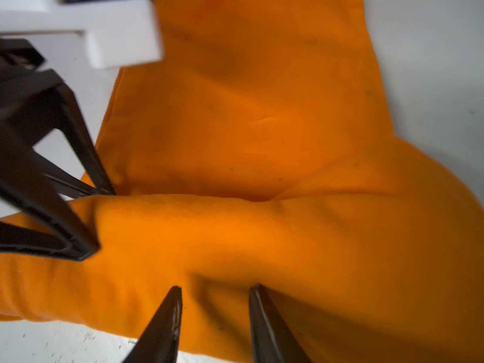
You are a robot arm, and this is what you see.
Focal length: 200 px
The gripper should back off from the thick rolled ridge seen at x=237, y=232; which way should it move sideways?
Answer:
left
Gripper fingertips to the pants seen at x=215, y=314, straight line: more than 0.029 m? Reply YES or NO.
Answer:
NO
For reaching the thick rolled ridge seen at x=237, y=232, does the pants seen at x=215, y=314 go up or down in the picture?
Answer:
up
